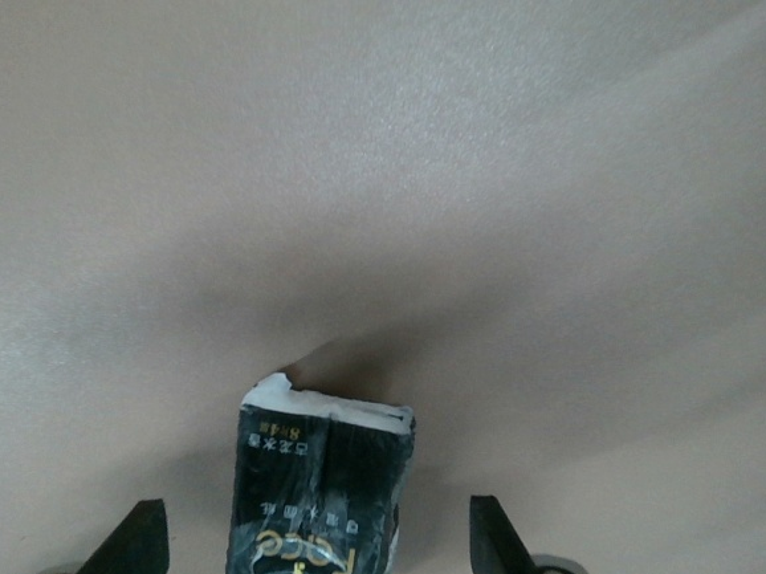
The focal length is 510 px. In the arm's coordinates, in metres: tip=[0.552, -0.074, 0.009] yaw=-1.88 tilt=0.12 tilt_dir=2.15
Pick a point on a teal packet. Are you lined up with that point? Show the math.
Teal packet: pixel (321, 460)
Spot straight below the gripper: (319, 506)
Error right in the image ≈ 0.001 m
Error up in the image ≈ 0.018 m
Image right, in the arm's axes = (cos(yaw), sin(yaw)) = (cos(-1.88), sin(-1.88)) = (-0.304, -0.953)
Image up, in the arm's axes = (-sin(yaw), cos(yaw)) = (0.953, -0.304)
Move = error right · image right + error up · image up = 0.001 · (-0.304, -0.953) + 0.018 · (0.953, -0.304) = (0.017, -0.006) m
Target = tip + move = (0.552, -0.074) + (0.017, -0.006) = (0.569, -0.080) m
Length of the move = √(0.017² + (-0.006)²) = 0.018 m
Lined up (within 0.02 m)? 0.018 < 0.02, so yes
